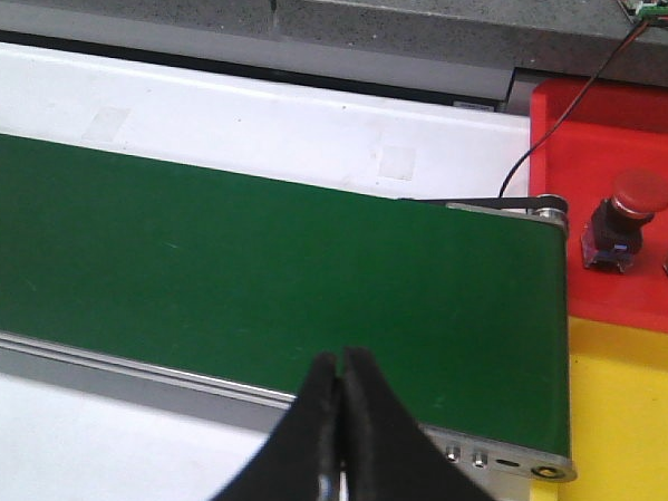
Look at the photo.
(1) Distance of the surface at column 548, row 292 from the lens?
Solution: 0.326 meters
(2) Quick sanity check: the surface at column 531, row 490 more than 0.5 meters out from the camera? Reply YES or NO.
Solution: NO
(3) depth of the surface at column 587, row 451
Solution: 0.339 meters
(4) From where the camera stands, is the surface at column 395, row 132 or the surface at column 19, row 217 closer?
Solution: The surface at column 19, row 217
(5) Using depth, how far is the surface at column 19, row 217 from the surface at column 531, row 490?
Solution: 0.355 meters
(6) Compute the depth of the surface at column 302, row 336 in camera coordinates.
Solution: 0.311 meters
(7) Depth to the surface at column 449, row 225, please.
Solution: 0.356 meters
